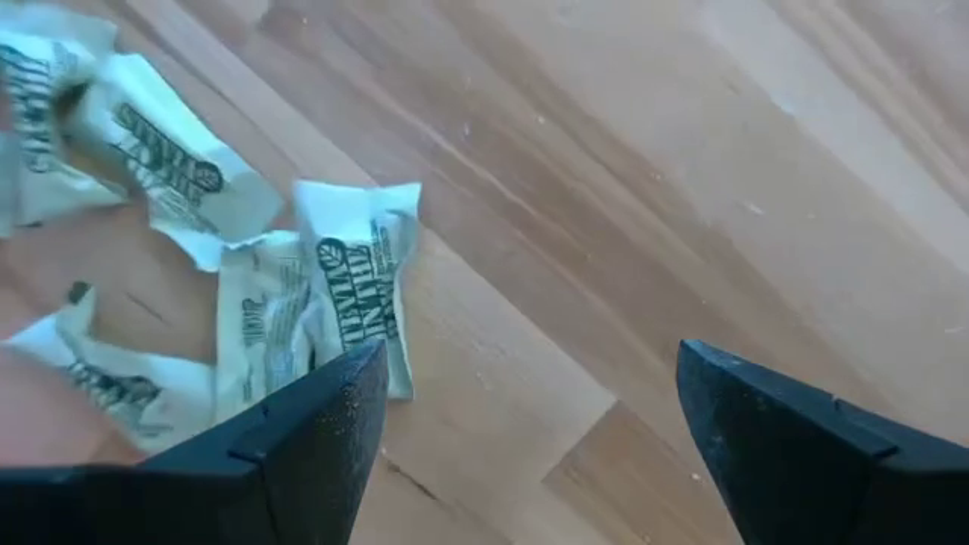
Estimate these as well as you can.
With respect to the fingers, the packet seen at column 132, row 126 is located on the left.
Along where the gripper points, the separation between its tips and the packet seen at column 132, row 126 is 0.04 m.
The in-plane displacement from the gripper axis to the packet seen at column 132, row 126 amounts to 0.11 m left and 0.05 m up.
